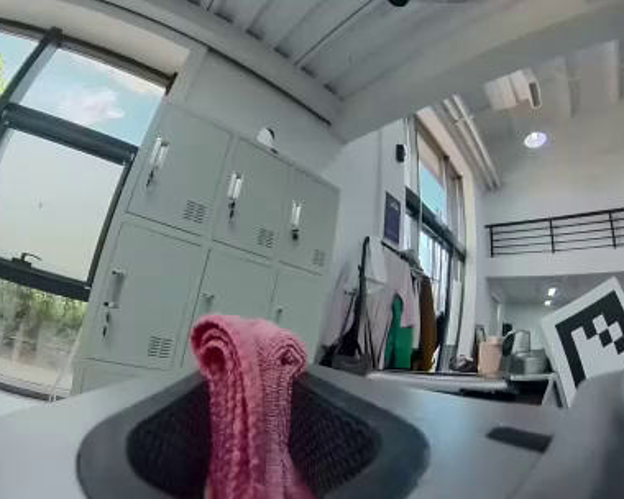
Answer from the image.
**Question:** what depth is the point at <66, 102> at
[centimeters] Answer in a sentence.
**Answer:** The point at <66, 102> appears at a camera distance of 87.9 cm.

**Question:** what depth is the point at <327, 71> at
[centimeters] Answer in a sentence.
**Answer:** Along the camera's viewing axis, the point at <327, 71> is 168.7 cm out.

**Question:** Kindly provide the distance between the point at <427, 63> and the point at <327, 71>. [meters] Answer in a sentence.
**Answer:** The distance of the point at <427, 63> from the point at <327, 71> is about 0.719 m.

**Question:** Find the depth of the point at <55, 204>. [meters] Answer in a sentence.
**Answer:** The point at <55, 204> lies at roughly 0.837 m from the camera.

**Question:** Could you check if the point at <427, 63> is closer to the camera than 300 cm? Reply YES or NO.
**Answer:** YES

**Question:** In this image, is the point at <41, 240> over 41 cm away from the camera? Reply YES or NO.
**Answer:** YES

